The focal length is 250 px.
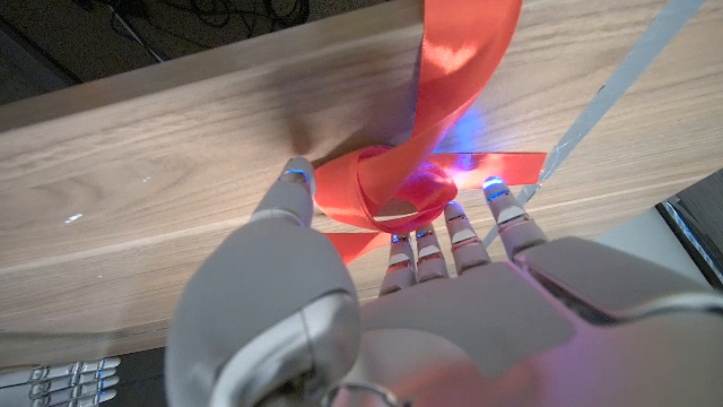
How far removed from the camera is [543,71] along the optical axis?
133mm

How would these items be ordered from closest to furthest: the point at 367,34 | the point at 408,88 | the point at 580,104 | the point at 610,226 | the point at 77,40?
the point at 367,34 < the point at 408,88 < the point at 580,104 < the point at 610,226 < the point at 77,40

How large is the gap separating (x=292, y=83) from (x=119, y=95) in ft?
0.263

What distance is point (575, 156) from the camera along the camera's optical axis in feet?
0.676

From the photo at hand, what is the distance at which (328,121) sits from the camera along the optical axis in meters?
0.140

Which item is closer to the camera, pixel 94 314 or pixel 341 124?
pixel 341 124

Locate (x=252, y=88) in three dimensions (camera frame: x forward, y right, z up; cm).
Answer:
(11.8, -5.2, 5.5)

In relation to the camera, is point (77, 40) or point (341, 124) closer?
point (341, 124)

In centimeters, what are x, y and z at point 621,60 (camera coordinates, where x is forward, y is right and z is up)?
(13.3, 13.8, 7.6)

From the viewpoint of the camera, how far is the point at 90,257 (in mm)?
234

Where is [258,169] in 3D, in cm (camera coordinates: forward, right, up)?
(16.5, -6.9, 2.8)

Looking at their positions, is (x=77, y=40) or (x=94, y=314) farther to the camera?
(x=77, y=40)

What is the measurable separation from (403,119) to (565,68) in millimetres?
87

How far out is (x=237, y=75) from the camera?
0.368 feet

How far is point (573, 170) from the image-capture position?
0.738 ft

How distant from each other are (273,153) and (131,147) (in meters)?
0.073

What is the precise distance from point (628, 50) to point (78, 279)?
489 mm

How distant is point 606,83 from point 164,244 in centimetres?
35.1

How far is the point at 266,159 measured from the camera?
0.520 ft

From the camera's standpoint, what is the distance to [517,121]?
6.36 inches

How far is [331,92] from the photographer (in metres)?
0.125

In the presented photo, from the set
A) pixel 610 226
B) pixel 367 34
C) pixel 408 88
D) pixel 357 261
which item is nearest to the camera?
pixel 367 34
